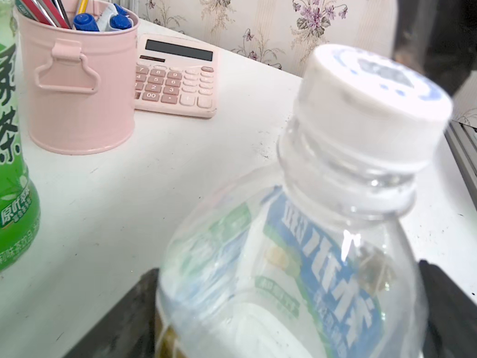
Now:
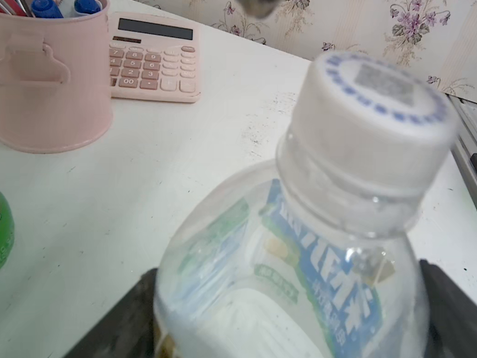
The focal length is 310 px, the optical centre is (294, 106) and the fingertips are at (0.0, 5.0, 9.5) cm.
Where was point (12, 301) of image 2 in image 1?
[32, 282]
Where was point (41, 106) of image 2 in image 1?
[73, 110]
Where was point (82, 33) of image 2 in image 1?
[114, 47]
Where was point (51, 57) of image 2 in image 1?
[86, 66]
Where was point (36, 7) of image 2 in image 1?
[77, 21]
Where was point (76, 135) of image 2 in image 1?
[101, 140]
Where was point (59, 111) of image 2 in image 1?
[88, 116]
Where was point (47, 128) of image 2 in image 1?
[76, 131]
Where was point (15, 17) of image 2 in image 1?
[59, 29]
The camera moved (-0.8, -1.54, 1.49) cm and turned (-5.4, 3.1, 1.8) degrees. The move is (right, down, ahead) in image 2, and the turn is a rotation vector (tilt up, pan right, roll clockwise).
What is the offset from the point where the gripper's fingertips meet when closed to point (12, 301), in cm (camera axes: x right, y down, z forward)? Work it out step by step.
Match in image 1: (32, 282)
Lens distortion: small
Corrected for the turn = (32, 282) rotated by (5.4, -3.1, -1.8) degrees = (21, 261)
Disparity in y = 261 - 301 = -40 px
Pixels from centre = 261 - 106 = 155 px
Depth = (focal length * move down - pixels from centre * move ahead) / disparity = (310 * (-1.54) - 155 * 1.49) / (-40) = (-477.4 - 230.95) / (-40) = -708.35 / (-40) = 17.7 cm
Right of the camera: about -16.2 cm
Down from the camera: about 10.4 cm
Offset = (right, down, depth) - fingertips = (-16.2, 10.4, 17.7) - (0.0, 5.0, 9.5) = (-16.2, 5.4, 8.2) cm
Between the fingers? no
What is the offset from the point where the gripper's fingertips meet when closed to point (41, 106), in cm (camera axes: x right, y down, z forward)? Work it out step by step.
Match in image 1: (73, 110)
Lens distortion: small
Corrected for the turn = (73, 110) rotated by (5.4, -3.1, -1.8) degrees = (46, 88)
Disparity in y = 88 - 106 = -18 px
Pixels from centre = 88 - 106 = -18 px
Depth = (focal length * move down - pixels from centre * move ahead) / disparity = (310 * (-1.54) - (-18) * 1.49) / (-18) = (-477.4 - (-26.82)) / (-18) = -450.58 / (-18) = 25.0 cm
Right of the camera = (x - centre x) * depth / focal length = (41 - 294) * 25.0 / 310 = -20.4 cm
Down from the camera = (y - centre y) * depth / focal length = (106 - 106) * 25.0 / 310 = 0.0 cm
Offset = (right, down, depth) - fingertips = (-20.4, 0.0, 25.0) - (0.0, 5.0, 9.5) = (-20.4, -5.0, 15.5) cm
Between the fingers? no
